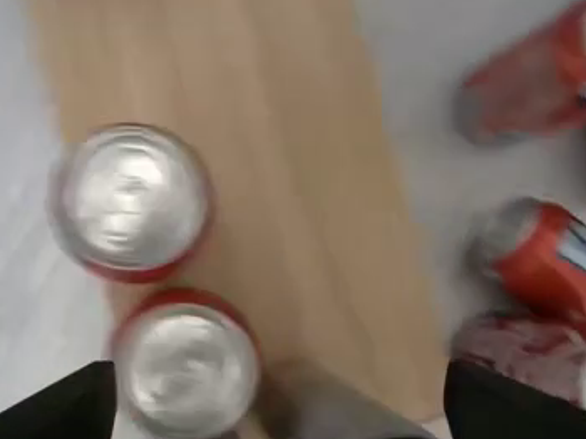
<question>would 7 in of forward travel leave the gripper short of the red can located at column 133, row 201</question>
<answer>no</answer>
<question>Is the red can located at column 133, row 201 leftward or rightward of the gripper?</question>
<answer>left</answer>
